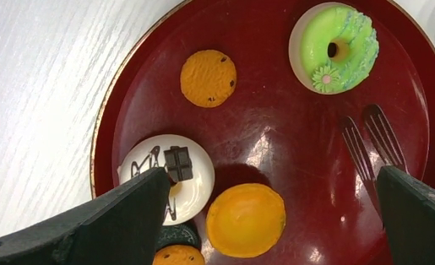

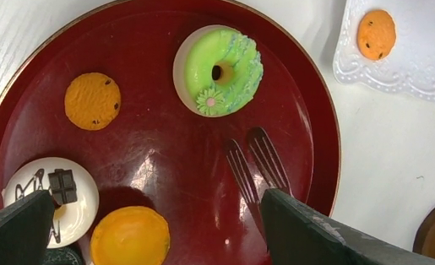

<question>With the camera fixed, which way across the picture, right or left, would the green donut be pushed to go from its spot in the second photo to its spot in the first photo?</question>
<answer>right</answer>
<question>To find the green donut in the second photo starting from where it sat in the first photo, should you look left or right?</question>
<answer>left</answer>
